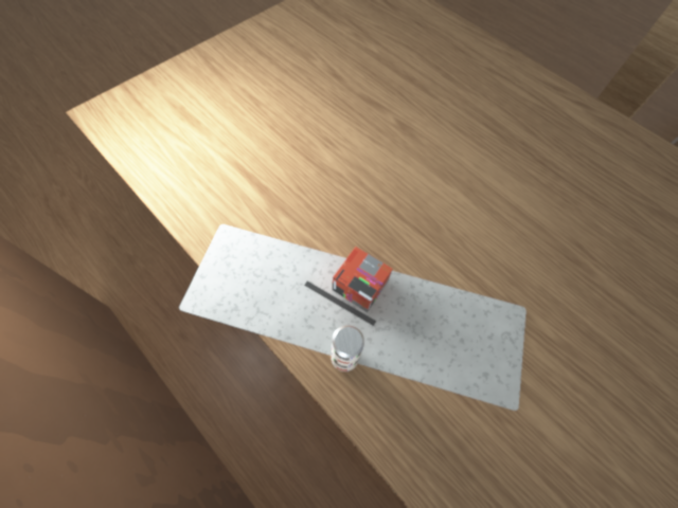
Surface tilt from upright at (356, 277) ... 90 degrees
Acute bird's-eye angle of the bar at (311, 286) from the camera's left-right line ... 31 degrees
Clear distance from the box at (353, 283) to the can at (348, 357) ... 7.5 centimeters
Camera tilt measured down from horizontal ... 63 degrees
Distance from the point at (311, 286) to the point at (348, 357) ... 22.4 centimeters
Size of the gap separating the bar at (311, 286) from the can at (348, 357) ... 5.7 centimeters
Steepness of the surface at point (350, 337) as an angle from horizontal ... 0 degrees
